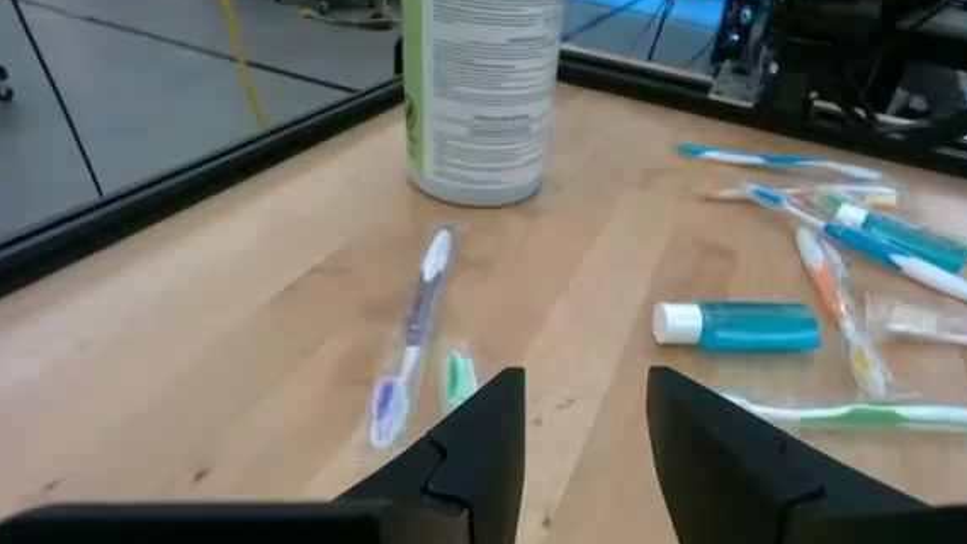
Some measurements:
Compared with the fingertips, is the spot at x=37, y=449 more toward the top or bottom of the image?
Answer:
bottom
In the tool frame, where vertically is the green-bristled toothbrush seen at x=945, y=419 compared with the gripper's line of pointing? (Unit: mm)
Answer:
101 mm down
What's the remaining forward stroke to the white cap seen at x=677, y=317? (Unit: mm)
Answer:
179 mm
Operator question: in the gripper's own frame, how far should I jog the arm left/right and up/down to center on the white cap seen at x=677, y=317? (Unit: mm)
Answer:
67 mm right, then 60 mm down
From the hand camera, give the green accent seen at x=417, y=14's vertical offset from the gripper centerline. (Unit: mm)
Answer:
100 mm up
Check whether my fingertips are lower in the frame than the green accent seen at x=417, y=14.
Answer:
yes
